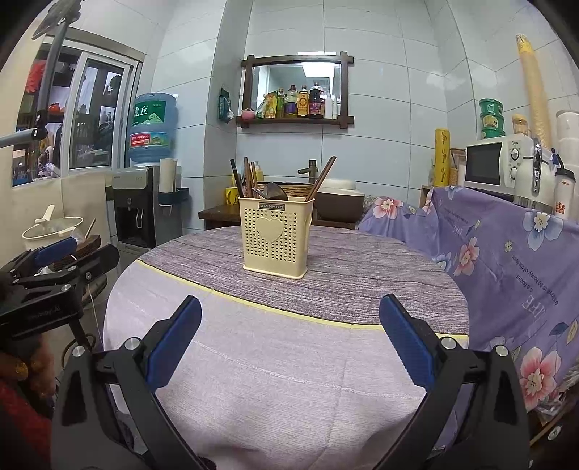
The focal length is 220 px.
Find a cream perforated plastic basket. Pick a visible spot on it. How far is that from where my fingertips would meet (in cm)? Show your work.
Where the fingertips would meet: pixel (292, 294), depth ≈ 12.9 cm
Cream perforated plastic basket: pixel (274, 227), depth ≈ 42.3 cm
Ahead = object depth − fingertip depth = 42.3 − 12.9 = 29.4 cm
Right of the fingertips ≈ -3.1 cm
Down from the fingertips ≈ -4.7 cm
Straight-line distance = √(ahead² + right² + down²) = √(29.4² + (-3.1)² + (-4.7)²) = 29.9 cm
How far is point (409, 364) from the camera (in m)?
0.070
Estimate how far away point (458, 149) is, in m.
0.944
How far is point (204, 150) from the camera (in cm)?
108.4
